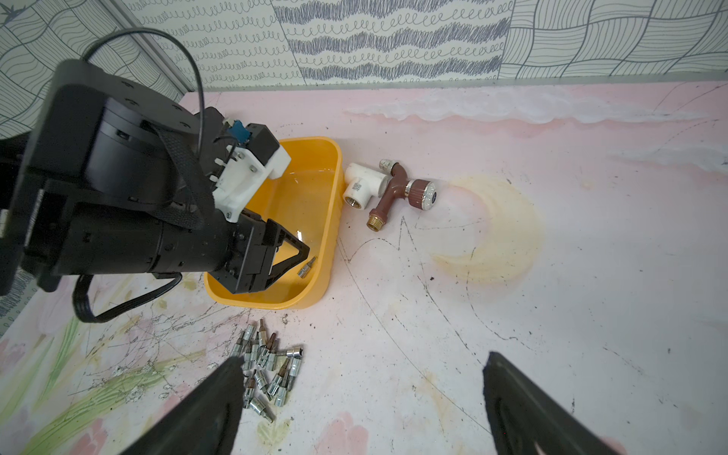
Operator: How far are the pincers' tips from the white pipe fitting near (x=367, y=182), in metres? Return JSON.
Robot: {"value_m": 0.299}
Operator: The gripper needs to line up with the brown tap near (x=418, y=190); what side-to-side move does that take, in metres? Return JSON. Positive means right.
Robot: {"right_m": 0.075}
Operator: Please estimate how far the brown tap near (x=418, y=190) lies ahead of the gripper tips along its pointing axis. Give it in metres. Return JSON.
Robot: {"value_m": 0.264}
